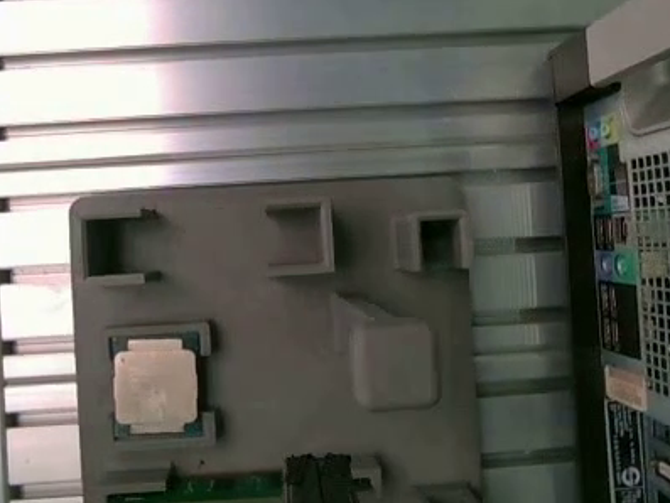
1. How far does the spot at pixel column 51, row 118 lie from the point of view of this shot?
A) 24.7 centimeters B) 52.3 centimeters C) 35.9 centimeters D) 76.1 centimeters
C)
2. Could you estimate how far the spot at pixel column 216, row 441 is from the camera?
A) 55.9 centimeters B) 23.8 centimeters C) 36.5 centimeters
C)
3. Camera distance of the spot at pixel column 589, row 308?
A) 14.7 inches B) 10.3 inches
A)
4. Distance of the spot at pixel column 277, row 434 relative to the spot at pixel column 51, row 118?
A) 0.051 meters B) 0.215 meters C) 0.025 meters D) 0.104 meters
B)
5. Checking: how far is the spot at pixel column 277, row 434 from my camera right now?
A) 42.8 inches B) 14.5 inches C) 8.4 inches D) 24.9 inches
B)
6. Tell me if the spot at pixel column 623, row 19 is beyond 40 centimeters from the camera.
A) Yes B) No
B)
